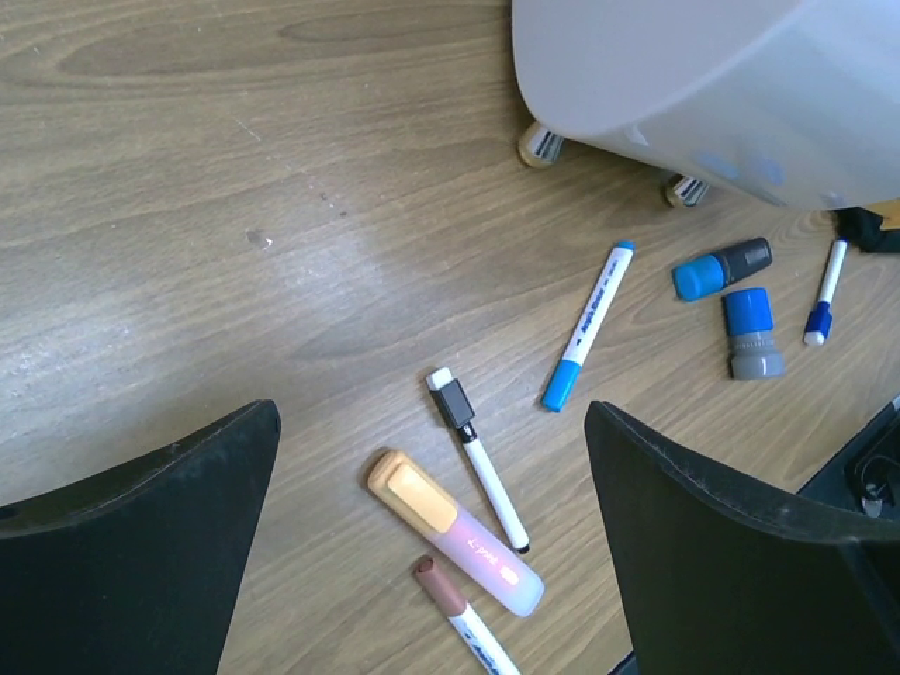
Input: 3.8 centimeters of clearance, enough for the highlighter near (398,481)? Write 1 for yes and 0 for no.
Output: 1
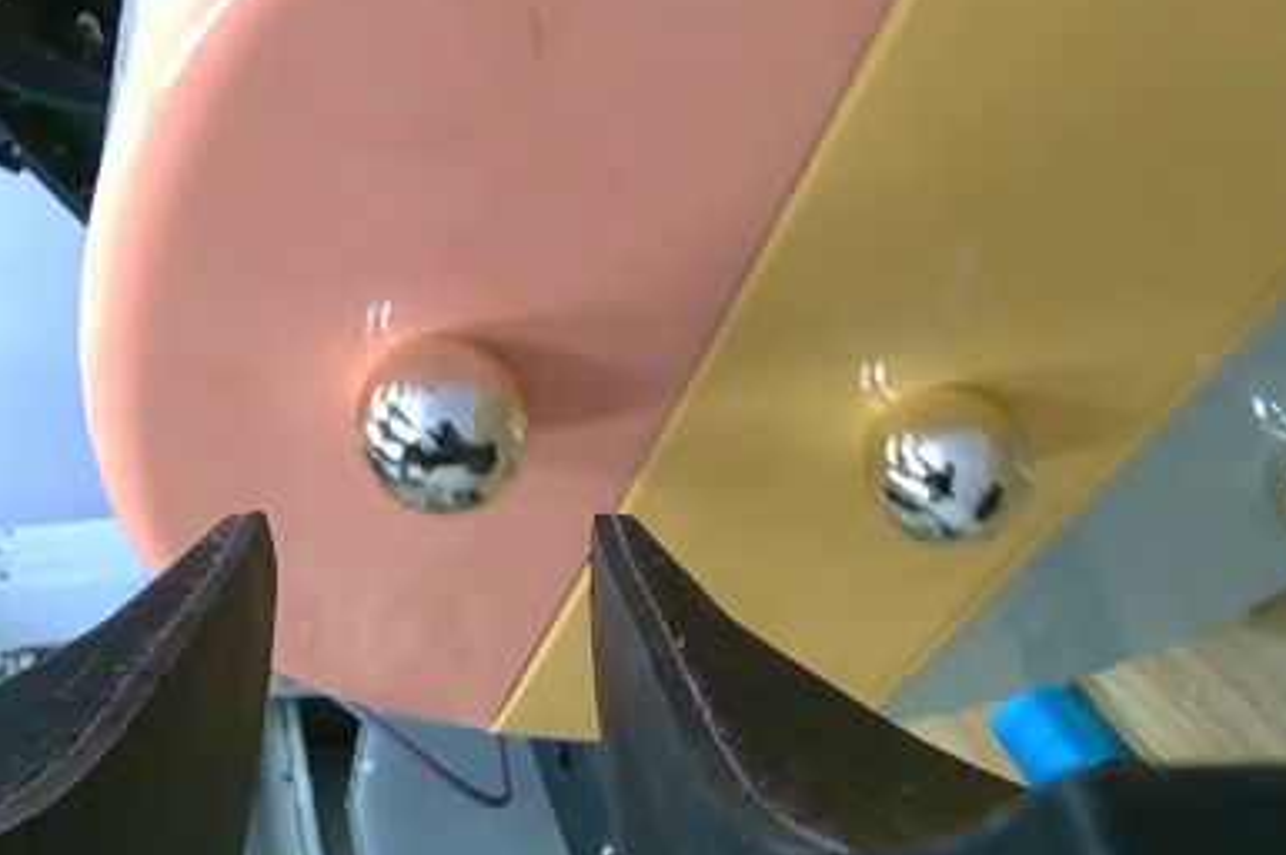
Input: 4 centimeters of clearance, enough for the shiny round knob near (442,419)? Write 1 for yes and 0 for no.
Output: 1
